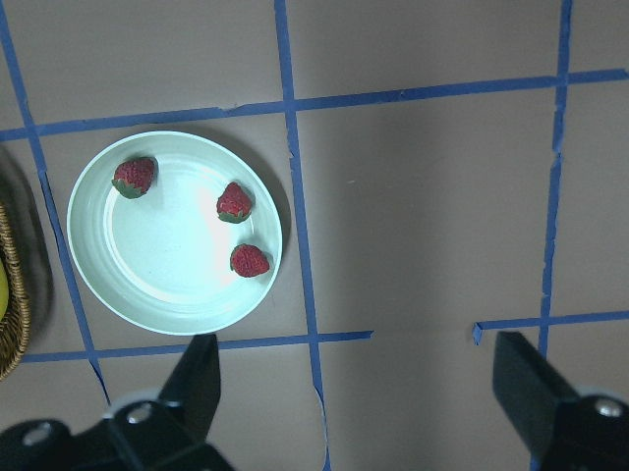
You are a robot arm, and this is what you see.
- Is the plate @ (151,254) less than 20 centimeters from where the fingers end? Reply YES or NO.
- NO
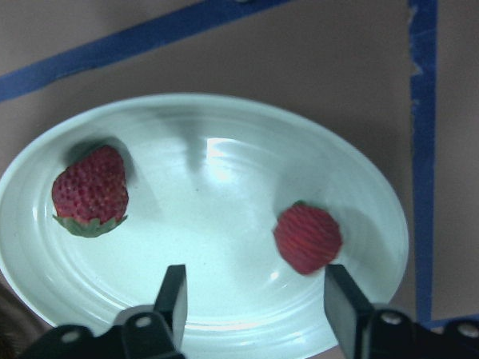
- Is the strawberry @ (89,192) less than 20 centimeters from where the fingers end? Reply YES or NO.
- YES
